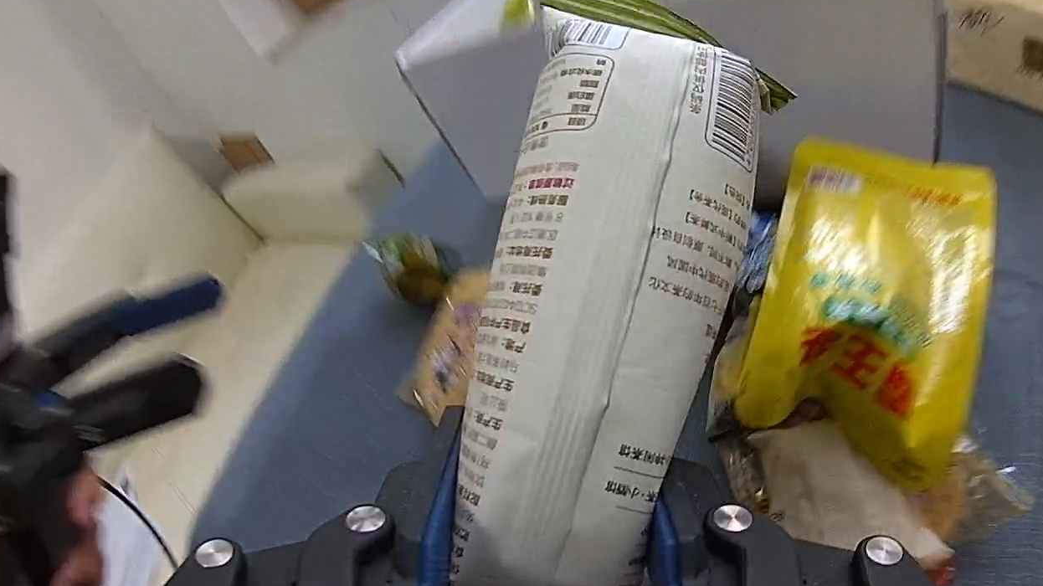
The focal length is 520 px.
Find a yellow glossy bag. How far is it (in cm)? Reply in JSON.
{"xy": [872, 314], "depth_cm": 13.0}
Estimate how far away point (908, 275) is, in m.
0.137
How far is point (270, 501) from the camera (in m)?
0.269
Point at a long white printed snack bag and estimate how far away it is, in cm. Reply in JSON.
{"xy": [603, 314], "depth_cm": 8.7}
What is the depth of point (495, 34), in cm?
23.9
